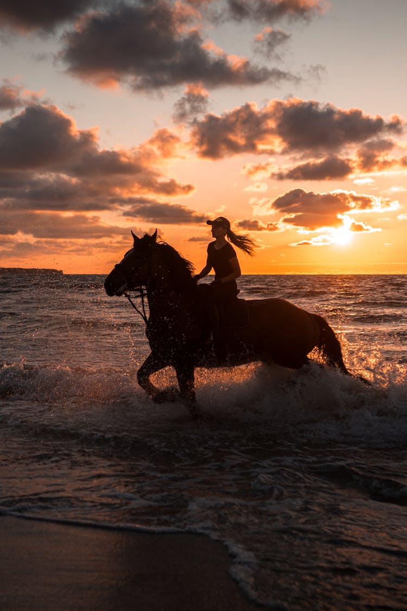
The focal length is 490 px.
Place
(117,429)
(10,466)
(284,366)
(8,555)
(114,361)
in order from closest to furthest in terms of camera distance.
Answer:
(8,555)
(10,466)
(117,429)
(284,366)
(114,361)

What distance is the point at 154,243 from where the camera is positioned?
7129mm

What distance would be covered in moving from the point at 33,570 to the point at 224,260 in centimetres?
503

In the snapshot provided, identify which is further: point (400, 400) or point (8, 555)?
point (400, 400)

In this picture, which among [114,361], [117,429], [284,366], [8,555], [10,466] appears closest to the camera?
[8,555]

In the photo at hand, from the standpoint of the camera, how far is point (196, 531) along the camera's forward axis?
3.72 metres

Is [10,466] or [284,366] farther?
[284,366]

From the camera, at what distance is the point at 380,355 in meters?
12.4

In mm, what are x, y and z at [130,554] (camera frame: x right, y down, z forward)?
(-507, 1730, 3377)

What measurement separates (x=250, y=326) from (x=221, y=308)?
54 cm

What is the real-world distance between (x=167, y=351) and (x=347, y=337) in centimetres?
1069

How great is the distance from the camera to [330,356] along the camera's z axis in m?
8.13

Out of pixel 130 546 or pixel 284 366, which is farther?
pixel 284 366

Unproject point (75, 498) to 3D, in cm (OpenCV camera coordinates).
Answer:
(-114, 172, 434)

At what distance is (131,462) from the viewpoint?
545 centimetres

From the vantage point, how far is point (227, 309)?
7359 mm

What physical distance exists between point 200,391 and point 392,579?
17.8 ft

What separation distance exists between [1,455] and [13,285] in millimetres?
64821

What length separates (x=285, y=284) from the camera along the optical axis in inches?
2249

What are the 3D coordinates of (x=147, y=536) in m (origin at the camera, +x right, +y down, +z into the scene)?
(-0.42, 1.74, 3.66)

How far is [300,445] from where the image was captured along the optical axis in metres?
6.17

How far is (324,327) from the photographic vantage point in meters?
8.18

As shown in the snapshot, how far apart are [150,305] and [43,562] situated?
4.32 metres
